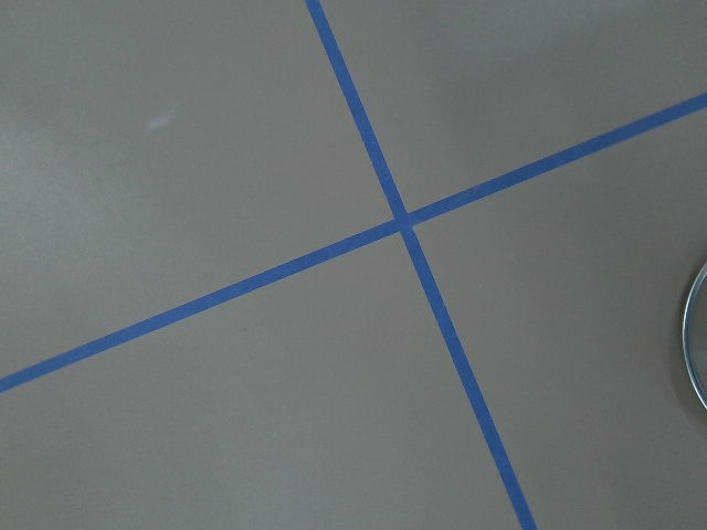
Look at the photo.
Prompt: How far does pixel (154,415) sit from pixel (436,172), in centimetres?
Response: around 27.8 centimetres

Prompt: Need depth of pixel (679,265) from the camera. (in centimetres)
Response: around 36.8 centimetres

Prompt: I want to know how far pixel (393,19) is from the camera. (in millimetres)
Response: around 387 millimetres

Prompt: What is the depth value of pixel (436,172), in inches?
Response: around 15.0 inches

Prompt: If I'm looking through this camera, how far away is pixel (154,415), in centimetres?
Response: around 38.3 centimetres

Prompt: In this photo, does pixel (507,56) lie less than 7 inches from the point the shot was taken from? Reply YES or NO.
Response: NO

